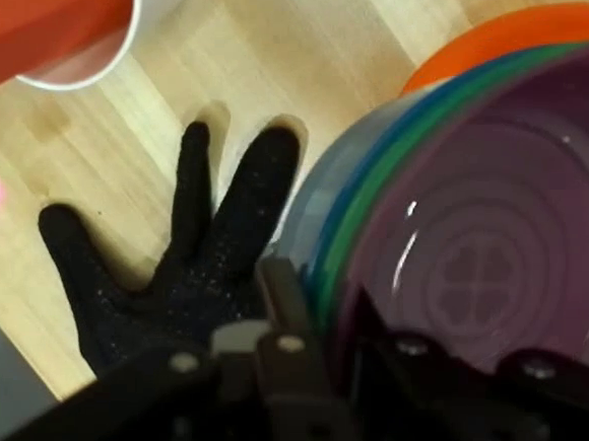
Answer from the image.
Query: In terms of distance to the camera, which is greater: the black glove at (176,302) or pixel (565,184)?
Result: the black glove at (176,302)
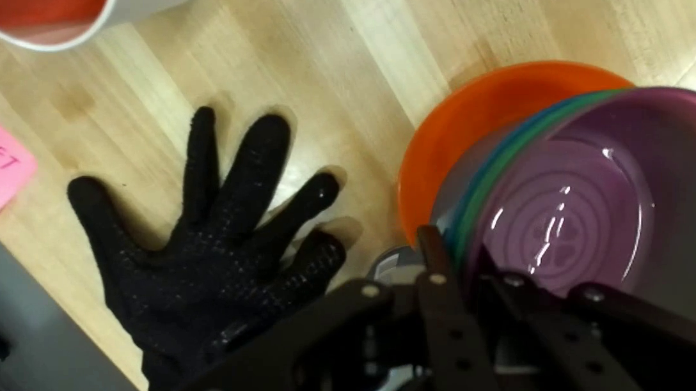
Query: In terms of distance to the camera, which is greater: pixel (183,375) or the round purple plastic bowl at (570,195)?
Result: pixel (183,375)
